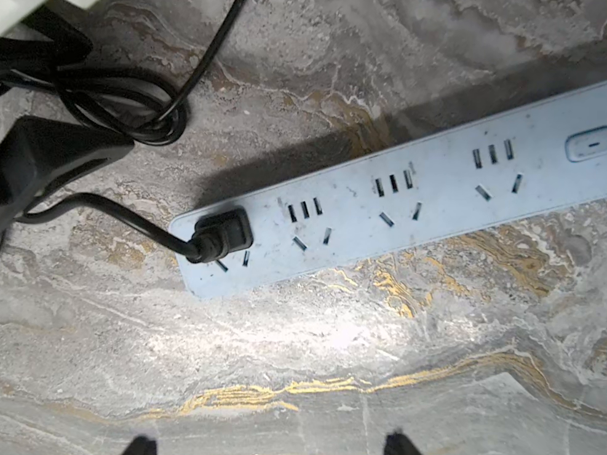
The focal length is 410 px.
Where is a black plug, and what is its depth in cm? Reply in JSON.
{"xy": [223, 234], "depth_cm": 19.4}
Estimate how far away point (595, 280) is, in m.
0.20
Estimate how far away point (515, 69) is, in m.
0.20
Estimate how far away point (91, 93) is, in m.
0.23
